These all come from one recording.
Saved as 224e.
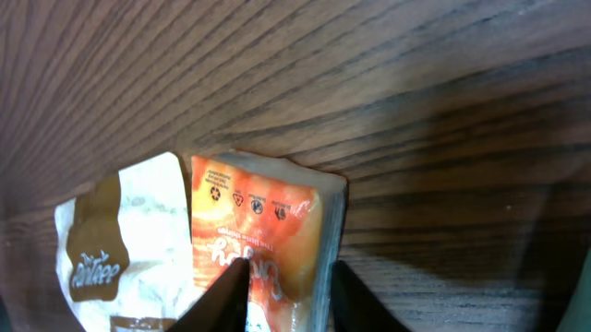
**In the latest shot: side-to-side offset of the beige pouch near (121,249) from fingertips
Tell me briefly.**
Looks like 8.8 cm to the left.

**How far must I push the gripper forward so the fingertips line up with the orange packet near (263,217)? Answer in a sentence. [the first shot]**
The orange packet near (263,217) is 0.6 cm ahead.

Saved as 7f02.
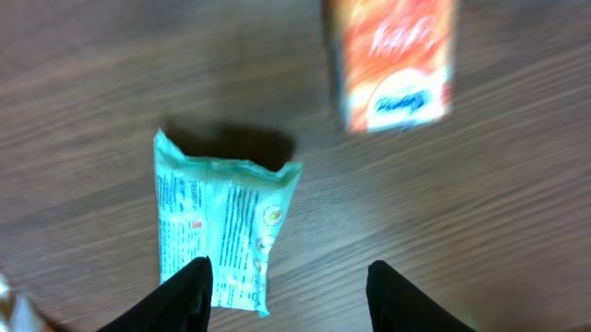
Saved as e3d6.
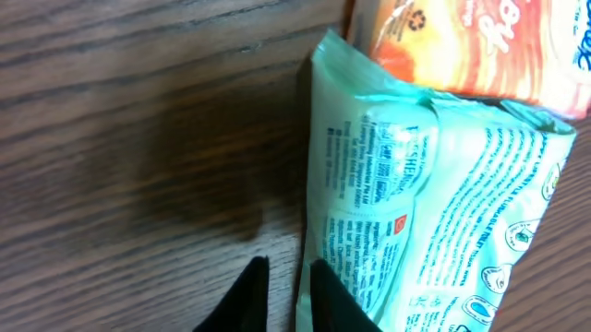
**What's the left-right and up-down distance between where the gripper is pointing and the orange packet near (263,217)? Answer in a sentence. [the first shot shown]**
It needs 0.9 cm to the left and 1.7 cm up.

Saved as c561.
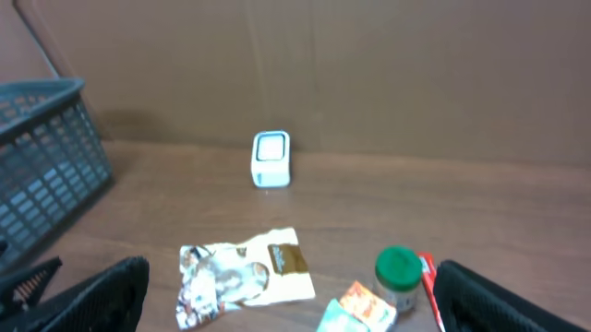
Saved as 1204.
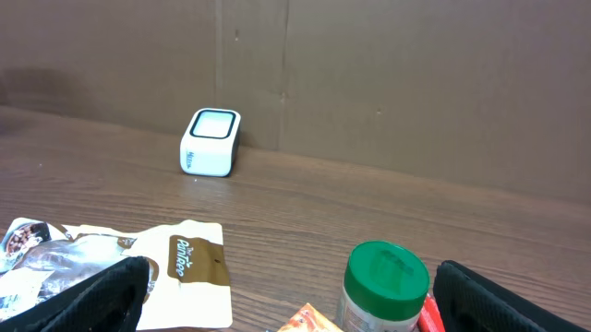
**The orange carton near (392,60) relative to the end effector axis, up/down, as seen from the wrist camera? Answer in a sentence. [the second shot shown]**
Move 5.8 cm up.

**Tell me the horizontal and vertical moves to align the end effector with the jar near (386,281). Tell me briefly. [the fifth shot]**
7.3 cm to the right and 11.1 cm down.

